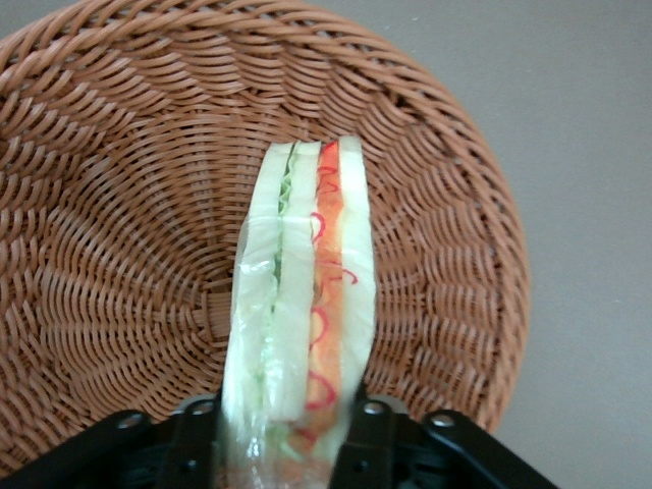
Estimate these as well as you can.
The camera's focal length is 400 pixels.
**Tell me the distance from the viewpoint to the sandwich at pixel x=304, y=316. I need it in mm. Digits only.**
133

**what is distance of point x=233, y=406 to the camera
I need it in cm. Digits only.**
12.3

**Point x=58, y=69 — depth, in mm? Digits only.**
161

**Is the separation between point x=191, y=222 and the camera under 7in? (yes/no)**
no

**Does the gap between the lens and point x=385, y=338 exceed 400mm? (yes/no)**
no

